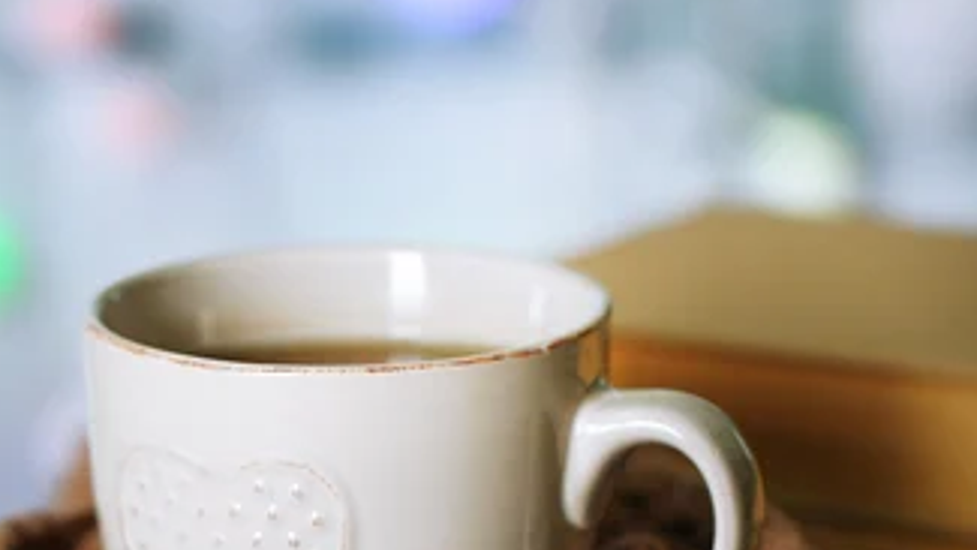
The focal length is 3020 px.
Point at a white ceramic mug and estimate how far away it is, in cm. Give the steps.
Pixel: (371, 476)
Edges: (94, 476), (756, 476)
Size in the image = 756 - 94 = 662 px
Real size ≈ 11.1 cm
Distance = focal length · real size / size in the image = 3020 · 11.1 / 662 = 50.6 cm
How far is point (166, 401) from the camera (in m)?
0.504
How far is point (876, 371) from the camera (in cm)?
61.8
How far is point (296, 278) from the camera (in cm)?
57.0
